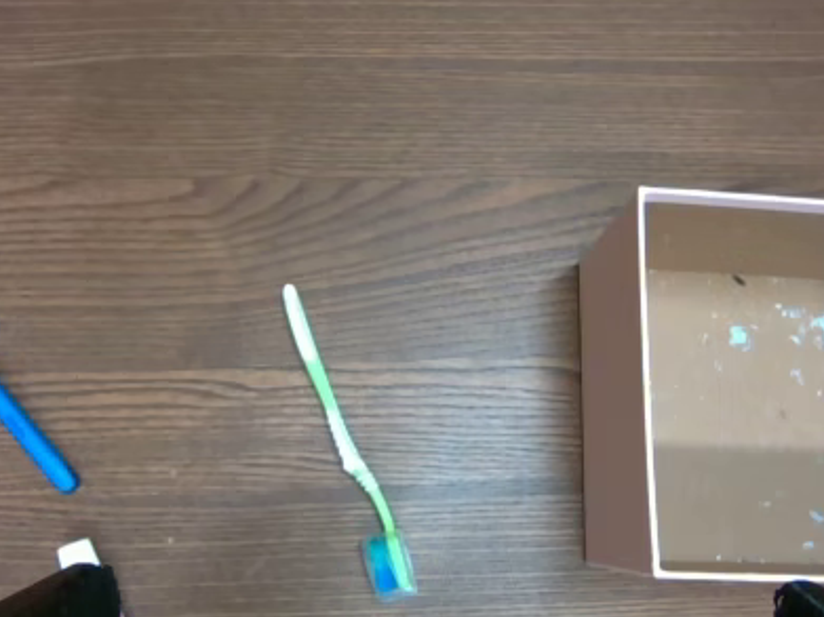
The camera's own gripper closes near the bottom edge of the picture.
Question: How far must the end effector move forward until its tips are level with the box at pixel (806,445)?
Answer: To be level with the box at pixel (806,445), the gripper must still advance 11.2 in.

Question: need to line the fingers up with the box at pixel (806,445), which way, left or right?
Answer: The side of the gripper that the box at pixel (806,445) is on is the right.

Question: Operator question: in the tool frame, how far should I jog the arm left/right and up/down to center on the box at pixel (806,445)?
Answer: Aligning the claw with the box at pixel (806,445) in the end effector's frame takes 8.8 in to the right and 6.2 in down.

